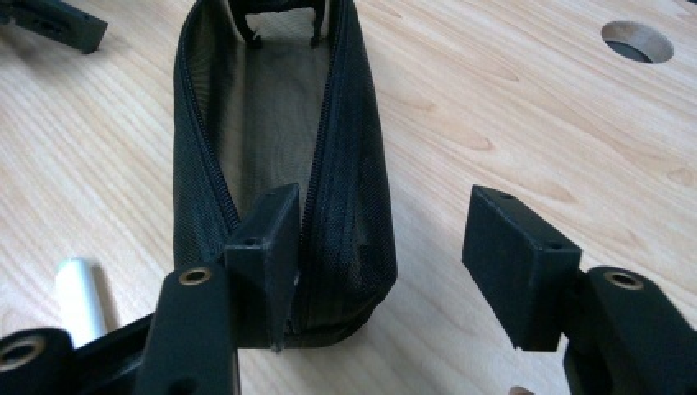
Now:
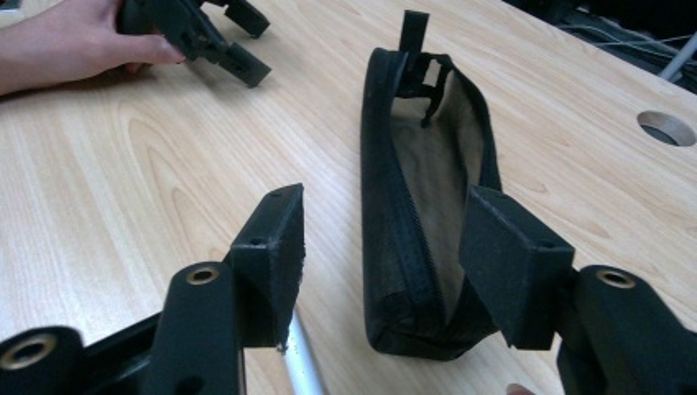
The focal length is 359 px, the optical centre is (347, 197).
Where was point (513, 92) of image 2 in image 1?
[447, 17]
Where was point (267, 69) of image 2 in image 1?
[101, 25]
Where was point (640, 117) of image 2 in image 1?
[604, 31]
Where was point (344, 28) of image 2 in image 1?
out of view
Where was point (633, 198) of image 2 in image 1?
[602, 141]
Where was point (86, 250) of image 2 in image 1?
out of view
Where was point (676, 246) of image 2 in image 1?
[657, 199]
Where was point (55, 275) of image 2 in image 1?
out of view
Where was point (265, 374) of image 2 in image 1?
out of view
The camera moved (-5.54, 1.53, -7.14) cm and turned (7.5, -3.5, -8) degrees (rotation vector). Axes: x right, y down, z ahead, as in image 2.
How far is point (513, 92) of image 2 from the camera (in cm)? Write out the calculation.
In image 1: (447, 17)
Lens distortion: small
With the camera's turn undone = (447, 17) rotated by (-7.5, 3.5, 8) degrees = (485, 86)
Shift in x = 485 - 513 = -28 px
Pixels from centre = 485 - 347 = 138 px
Depth = (focal length × move right - pixels from centre × move ahead) / shift = (359 × (-5.54) - 138 × (-7.14)) / (-28) = (-1988.86 - (-985.32)) / (-28) = -1003.54 / (-28) = 35.8 cm
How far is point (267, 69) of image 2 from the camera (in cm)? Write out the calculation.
In image 1: (101, 25)
Lens distortion: small
With the camera's turn undone = (101, 25) rotated by (-7.5, 3.5, 8) degrees = (165, 57)
Shift in x = 165 - 267 = -102 px
Pixels from centre = 165 - 347 = -182 px
Depth = (focal length × move right - pixels from centre × move ahead) / shift = (359 × (-5.54) - (-182) × (-7.14)) / (-102) = (-1988.86 - 1299.48) / (-102) = -3288.34 / (-102) = 32.2 cm
